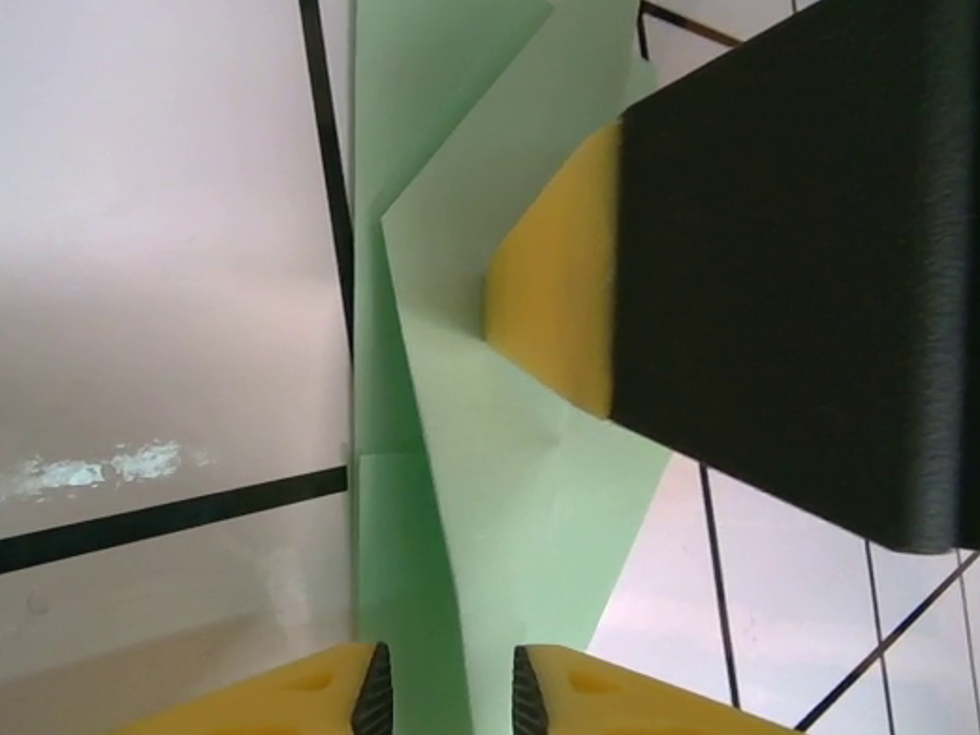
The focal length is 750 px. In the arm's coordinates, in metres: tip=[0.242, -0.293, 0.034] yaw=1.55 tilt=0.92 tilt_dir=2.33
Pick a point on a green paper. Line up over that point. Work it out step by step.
Green paper: at (442, 17)
Where the gripper would land: (332, 647)
Gap right in the picture ≈ 0.021 m
Gap up in the picture ≈ 0.113 m
Picture right, in the arm's axes = (cos(yaw), sin(yaw)) = (cos(1.55), sin(1.55)) = (0.021, 1.000)
Picture up, in the arm's axes = (-sin(yaw), cos(yaw)) = (-1.000, 0.021)
Move = gap right × picture right + gap up × picture up = 0.021 × (0.021, 1.000) + 0.113 × (-1.000, 0.021) = (-0.113, 0.023) m
New position = tip + move = (0.242, -0.293) + (-0.113, 0.023) = (0.129, -0.270) m
Distance to move = √((-0.113)² + 0.023²) = 0.115 m
Lined up to begin with (within 0.02 m)? 0.115 ≥ 0.02, so no
